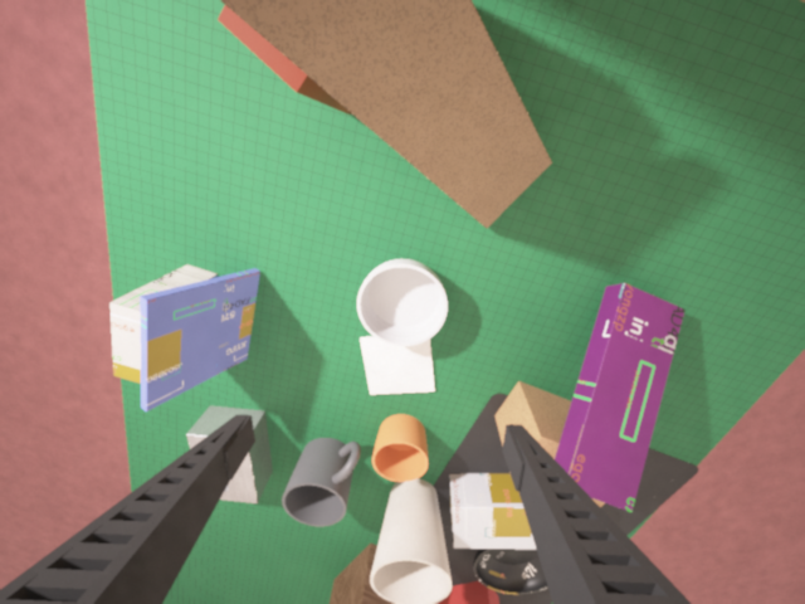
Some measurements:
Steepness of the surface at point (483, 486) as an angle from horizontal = 90 deg
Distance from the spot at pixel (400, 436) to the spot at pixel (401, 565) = 17.5 centimetres
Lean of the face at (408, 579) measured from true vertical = 8 deg
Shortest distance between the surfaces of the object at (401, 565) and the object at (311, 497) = 5.0 centimetres
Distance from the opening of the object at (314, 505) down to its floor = 6.3 centimetres
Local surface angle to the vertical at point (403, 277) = 90 deg
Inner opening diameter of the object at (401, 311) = 7.7 centimetres
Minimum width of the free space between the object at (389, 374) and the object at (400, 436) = 3.4 centimetres
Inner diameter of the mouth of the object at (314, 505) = 6.5 centimetres
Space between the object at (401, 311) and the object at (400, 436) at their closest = 10.9 centimetres
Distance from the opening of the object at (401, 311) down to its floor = 2.8 centimetres
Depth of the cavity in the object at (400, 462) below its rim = 3.9 centimetres
